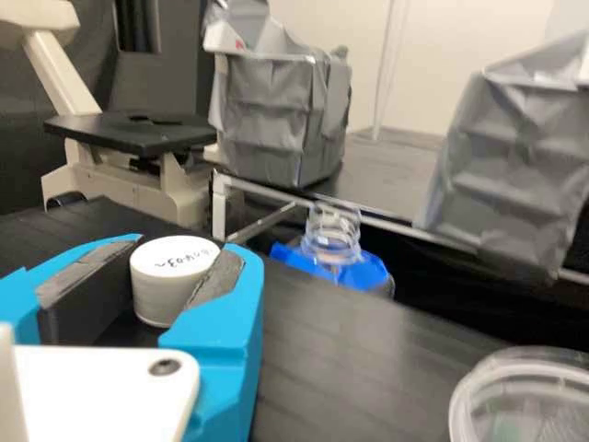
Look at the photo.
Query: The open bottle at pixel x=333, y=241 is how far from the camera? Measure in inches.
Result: 10
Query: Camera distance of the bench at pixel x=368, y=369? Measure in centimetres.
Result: 16
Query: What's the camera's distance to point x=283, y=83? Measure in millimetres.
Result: 338
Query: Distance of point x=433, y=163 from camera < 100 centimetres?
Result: yes
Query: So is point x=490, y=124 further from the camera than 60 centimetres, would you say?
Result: no
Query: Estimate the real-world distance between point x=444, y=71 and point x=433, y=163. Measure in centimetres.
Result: 31
